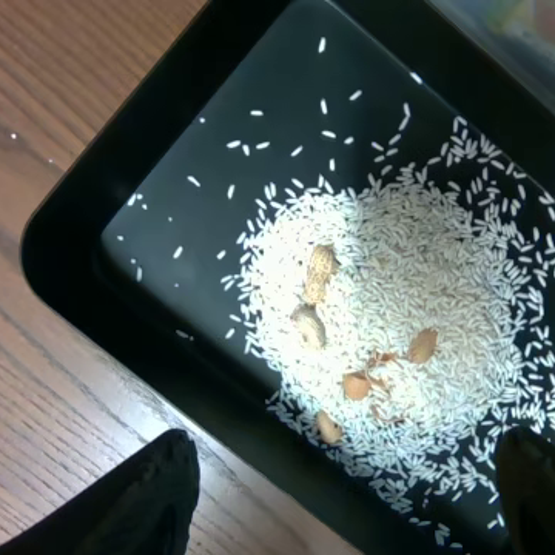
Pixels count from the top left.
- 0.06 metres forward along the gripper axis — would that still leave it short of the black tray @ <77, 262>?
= Yep.
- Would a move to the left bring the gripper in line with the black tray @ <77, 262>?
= Yep.
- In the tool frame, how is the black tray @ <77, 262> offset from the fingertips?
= 0.119 metres to the left, 0.020 metres down, 0.134 metres forward.
